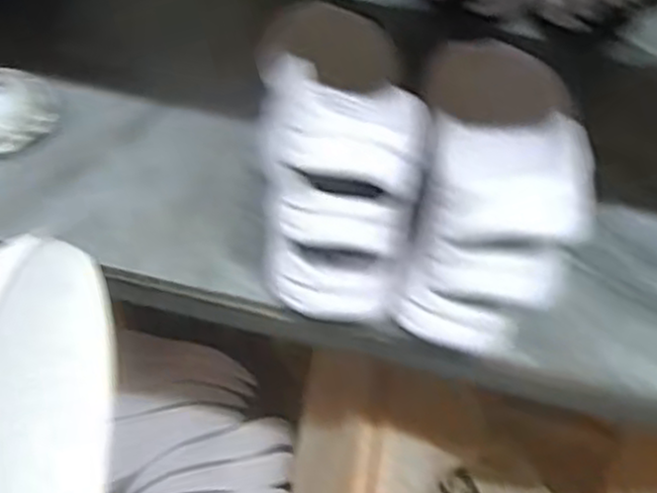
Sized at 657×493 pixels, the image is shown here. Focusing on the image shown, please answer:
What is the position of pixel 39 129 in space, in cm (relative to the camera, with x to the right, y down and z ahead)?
(-25.1, -10.2, 65.5)

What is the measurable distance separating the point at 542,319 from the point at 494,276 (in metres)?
0.114

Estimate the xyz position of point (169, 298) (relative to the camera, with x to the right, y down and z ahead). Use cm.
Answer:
(-12.5, 4.1, 60.7)

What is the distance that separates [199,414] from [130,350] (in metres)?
0.158

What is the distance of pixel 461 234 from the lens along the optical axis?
531 millimetres

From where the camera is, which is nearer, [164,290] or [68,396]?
[68,396]

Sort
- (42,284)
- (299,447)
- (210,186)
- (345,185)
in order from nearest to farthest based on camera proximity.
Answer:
(42,284) → (345,185) → (210,186) → (299,447)

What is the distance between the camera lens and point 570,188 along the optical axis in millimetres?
517

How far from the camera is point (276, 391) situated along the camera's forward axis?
1.483 m

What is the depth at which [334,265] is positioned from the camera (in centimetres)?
57.8

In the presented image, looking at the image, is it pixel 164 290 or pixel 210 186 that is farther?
pixel 210 186

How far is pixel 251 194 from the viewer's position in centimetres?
66.9

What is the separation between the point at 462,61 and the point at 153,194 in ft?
0.989

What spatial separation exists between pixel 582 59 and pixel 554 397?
0.413 meters

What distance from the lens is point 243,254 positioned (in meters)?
0.633

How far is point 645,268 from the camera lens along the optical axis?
2.307ft

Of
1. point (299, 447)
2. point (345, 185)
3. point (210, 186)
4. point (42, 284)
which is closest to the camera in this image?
point (42, 284)

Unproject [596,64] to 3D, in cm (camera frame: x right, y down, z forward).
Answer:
(28.2, -19.4, 88.5)

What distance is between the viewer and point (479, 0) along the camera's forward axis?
874 millimetres

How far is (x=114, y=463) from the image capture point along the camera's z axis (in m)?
1.226

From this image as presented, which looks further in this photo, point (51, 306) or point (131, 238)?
point (131, 238)

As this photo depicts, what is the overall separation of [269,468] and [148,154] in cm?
73.8

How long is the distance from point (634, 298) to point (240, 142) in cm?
35.4
